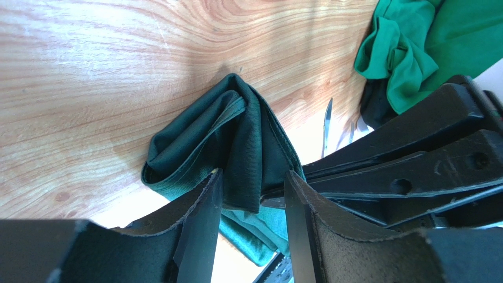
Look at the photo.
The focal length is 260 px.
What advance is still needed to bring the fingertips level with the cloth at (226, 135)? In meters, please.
0.02 m
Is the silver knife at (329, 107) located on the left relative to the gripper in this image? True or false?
False
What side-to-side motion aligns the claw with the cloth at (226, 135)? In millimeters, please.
Left 17 mm
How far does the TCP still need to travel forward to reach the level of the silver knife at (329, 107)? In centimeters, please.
17 cm
